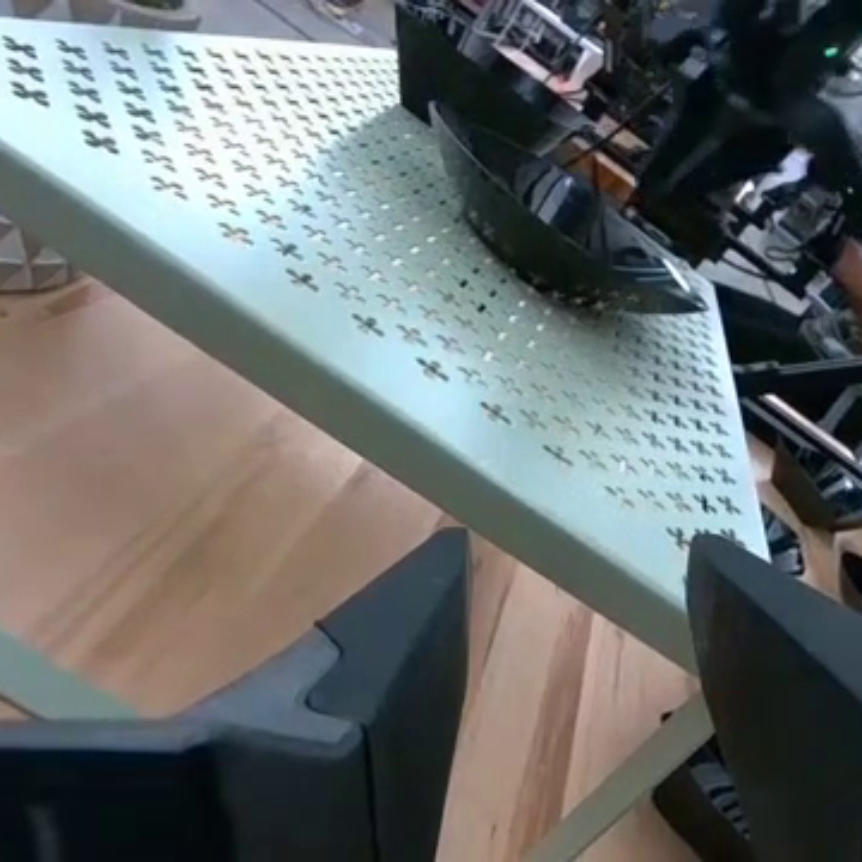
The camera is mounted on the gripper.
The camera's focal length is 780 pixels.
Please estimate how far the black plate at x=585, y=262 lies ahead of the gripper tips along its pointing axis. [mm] About 137 mm
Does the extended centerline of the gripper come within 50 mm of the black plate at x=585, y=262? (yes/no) Yes
